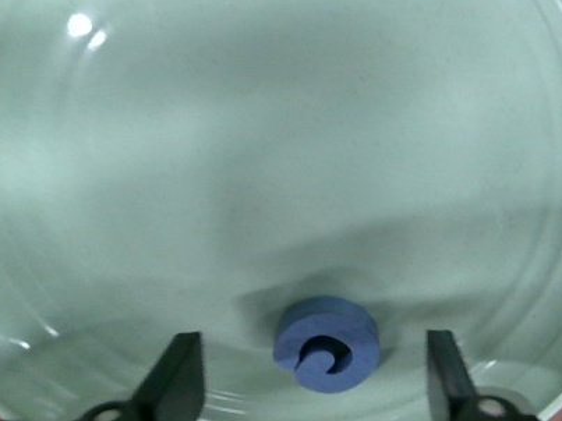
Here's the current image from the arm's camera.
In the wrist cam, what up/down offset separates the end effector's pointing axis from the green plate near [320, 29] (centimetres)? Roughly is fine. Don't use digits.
Up by nine centimetres.

